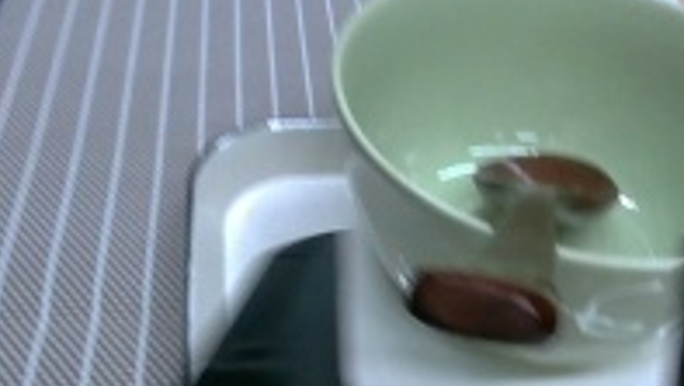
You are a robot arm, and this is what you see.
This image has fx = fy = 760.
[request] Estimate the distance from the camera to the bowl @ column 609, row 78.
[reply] Approximately 233 mm
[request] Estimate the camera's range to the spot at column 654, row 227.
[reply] Approximately 219 mm
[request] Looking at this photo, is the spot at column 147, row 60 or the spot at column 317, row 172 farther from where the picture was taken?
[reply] The spot at column 147, row 60
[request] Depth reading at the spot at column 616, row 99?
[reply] Approximately 234 mm
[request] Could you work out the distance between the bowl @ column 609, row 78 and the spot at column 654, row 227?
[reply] Approximately 49 mm
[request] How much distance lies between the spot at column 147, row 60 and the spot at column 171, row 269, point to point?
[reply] Approximately 109 mm
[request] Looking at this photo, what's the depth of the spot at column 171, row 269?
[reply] Approximately 222 mm
